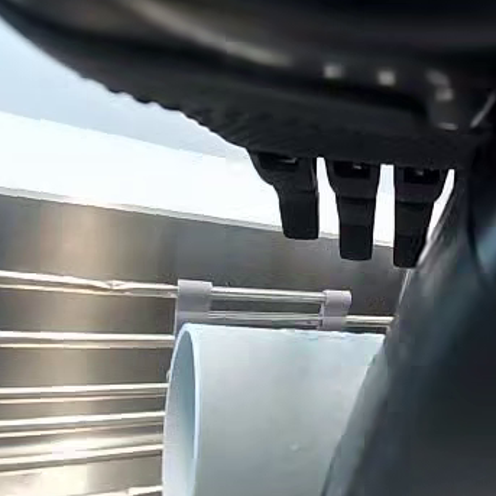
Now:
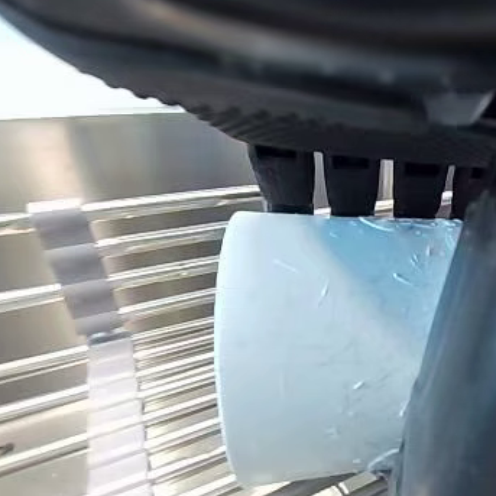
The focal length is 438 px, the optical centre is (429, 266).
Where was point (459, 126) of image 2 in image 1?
on the gripper
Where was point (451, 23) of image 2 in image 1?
on the gripper
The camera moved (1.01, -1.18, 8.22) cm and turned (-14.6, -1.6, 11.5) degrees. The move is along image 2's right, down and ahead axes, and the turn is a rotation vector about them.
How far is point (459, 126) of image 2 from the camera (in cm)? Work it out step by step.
Match in image 1: it moves with the camera, so can't triangulate
Depth by eye ≈ 6.2 cm
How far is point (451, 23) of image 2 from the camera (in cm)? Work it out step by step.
Match in image 1: it moves with the camera, so can't triangulate
Depth by eye ≈ 4.6 cm
